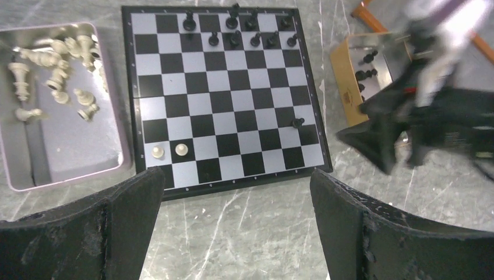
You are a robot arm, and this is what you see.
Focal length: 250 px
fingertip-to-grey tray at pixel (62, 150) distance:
29 cm.
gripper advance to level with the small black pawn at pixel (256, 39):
29 cm.
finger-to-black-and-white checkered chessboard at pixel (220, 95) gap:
24 cm.
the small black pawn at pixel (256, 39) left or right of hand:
Right.
